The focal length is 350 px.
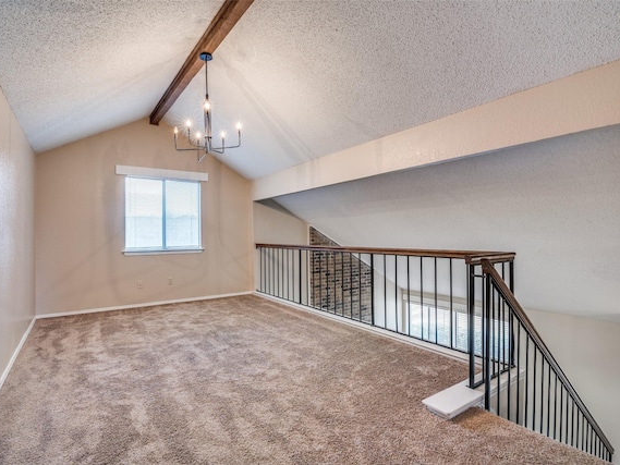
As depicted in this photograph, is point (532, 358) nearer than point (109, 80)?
No

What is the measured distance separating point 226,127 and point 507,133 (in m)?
3.26

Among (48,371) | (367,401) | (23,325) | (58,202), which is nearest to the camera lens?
(367,401)

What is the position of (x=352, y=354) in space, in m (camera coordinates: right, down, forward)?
(0.37, 1.08, 3.08)

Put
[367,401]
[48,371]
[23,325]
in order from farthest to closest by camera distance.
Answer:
[23,325]
[48,371]
[367,401]

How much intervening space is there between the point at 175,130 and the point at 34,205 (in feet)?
8.11

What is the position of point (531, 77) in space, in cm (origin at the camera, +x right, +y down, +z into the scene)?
(144, -101, 232)

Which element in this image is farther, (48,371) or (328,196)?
(328,196)

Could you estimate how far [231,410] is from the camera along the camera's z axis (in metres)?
2.14

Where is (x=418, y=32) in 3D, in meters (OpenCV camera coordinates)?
(0.71, -1.32, 2.30)

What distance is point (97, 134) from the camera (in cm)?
468

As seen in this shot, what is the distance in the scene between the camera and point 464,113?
2777mm

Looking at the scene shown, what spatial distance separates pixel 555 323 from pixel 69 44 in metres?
5.72

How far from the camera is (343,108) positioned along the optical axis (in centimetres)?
329

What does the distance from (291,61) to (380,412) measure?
275 centimetres

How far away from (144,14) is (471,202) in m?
3.21

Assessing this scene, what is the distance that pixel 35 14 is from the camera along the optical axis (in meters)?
1.90

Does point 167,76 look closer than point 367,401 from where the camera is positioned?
No

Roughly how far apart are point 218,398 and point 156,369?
2.58 feet

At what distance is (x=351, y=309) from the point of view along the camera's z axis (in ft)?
21.6

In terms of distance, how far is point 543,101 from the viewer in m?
2.33

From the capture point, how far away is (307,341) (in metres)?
3.44

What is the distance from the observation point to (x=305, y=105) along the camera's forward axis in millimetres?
3444
